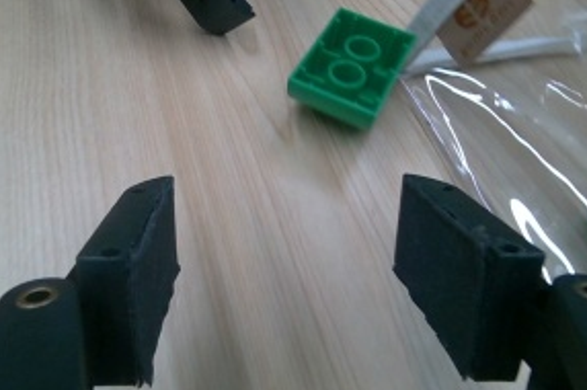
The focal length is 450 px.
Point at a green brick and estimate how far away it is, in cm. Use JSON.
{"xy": [345, 74], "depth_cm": 15.9}
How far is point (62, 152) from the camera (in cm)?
15.5
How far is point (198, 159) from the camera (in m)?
0.158
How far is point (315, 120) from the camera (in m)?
0.171
